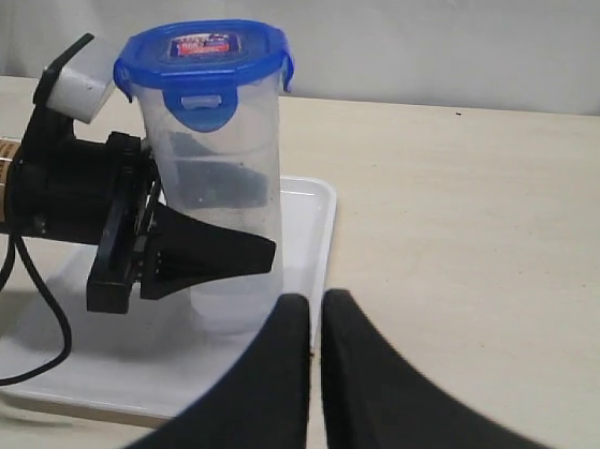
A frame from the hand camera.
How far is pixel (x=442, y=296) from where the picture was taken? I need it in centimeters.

Roughly 39.5 centimeters

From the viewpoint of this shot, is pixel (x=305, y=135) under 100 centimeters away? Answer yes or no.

Yes

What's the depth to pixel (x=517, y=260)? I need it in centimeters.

Roughly 42.9 centimeters

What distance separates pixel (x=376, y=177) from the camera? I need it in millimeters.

Roughly 533 millimeters

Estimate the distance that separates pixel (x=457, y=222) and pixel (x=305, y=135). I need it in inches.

Roughly 8.5 inches

